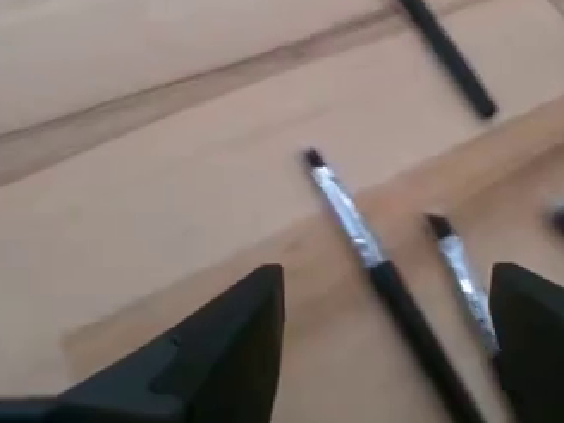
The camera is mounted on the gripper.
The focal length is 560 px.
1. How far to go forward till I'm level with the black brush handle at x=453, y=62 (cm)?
7.8 cm
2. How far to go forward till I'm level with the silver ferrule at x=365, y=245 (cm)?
3.1 cm
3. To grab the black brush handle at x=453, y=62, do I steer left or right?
right
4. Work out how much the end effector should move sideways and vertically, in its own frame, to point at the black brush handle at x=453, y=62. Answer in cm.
right: 2.4 cm, up: 3.5 cm
